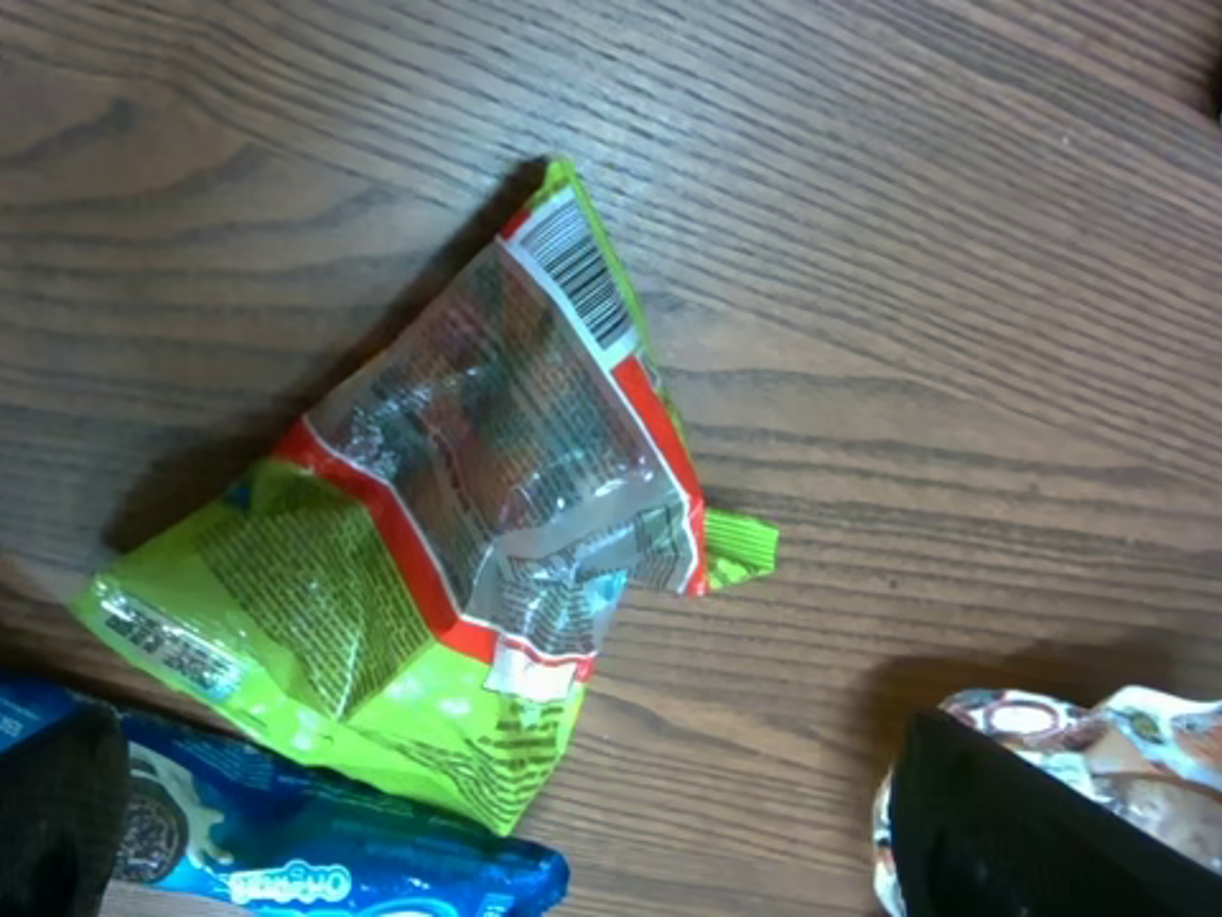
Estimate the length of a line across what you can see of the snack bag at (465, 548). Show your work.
Real span ≈ 10.8 cm
Edges: (329, 397), (586, 681)
Apparent span = √((586 - 329)² + (681 - 397)²) = 383 px
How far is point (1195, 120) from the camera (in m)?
0.234
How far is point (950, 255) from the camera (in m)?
0.235
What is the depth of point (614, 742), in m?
0.272
